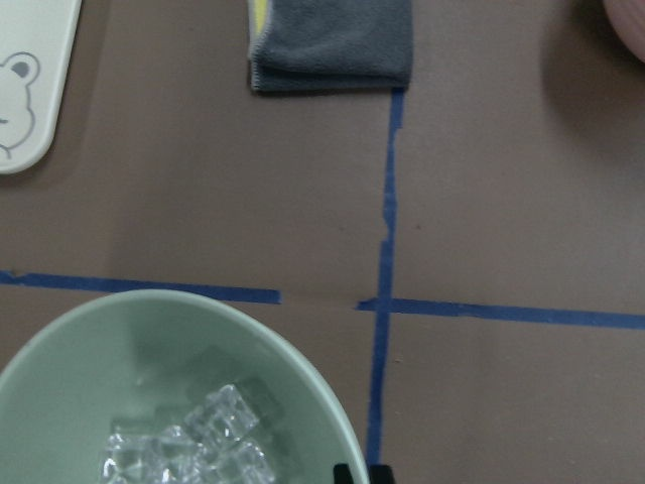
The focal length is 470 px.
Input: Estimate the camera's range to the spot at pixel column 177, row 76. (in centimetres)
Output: 36.6
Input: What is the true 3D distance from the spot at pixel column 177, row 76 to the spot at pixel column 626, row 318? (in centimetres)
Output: 37.4
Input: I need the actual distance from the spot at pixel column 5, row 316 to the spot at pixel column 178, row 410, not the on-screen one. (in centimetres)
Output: 20.5
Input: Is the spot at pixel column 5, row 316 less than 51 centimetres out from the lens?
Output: Yes.
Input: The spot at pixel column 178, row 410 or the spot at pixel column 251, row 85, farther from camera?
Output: spot at pixel column 251, row 85
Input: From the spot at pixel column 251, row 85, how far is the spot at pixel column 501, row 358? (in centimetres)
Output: 27.1
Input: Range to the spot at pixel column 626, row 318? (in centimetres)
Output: 31.9
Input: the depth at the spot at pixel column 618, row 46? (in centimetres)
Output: 36.0
